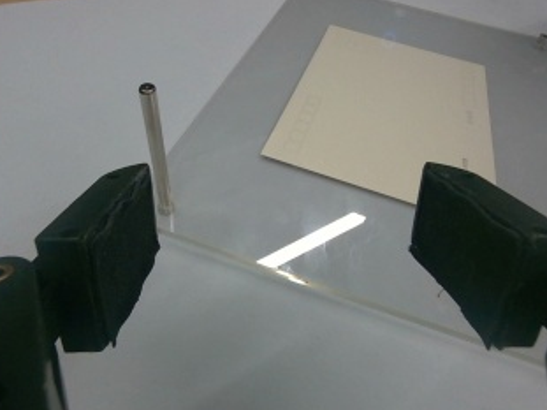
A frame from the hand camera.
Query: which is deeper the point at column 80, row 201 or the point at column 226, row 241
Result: point at column 226, row 241
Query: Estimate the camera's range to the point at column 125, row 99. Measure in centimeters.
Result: 23.2
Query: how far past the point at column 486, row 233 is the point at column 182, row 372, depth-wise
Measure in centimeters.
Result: 5.4
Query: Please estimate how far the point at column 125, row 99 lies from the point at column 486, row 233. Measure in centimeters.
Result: 21.6
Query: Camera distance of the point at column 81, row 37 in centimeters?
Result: 27.4
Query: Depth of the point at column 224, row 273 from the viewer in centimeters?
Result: 16.2
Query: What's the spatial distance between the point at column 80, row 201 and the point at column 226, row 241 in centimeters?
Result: 9.6
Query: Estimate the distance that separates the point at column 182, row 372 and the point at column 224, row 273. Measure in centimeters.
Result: 4.3
